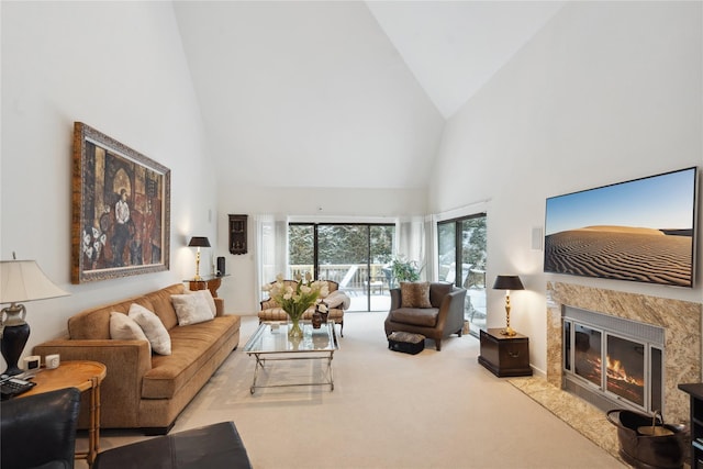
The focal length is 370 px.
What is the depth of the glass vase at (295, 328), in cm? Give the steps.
Edge pixels: (295, 317), (295, 338)
Physical span ≈ 23.2 cm
Span in pixels = 338 - 317 = 21 px
Distance = focal length * physical span / span in pixels = 370 * 23.2 / 21 = 408.8 cm
